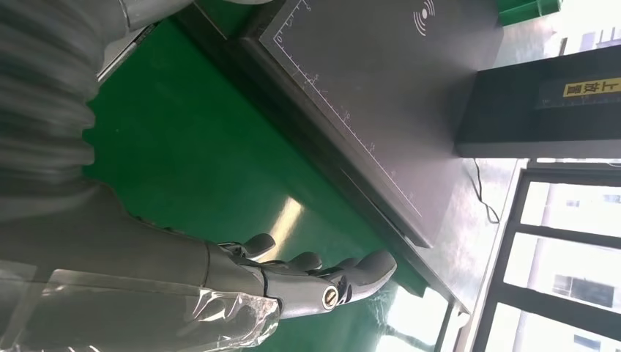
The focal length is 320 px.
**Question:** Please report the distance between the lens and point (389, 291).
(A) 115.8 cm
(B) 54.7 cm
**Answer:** (B)

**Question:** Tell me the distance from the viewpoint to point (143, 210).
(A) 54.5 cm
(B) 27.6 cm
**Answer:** (B)

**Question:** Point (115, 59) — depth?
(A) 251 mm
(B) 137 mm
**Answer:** (A)

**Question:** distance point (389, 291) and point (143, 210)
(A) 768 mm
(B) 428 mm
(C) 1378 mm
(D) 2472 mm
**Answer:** (B)

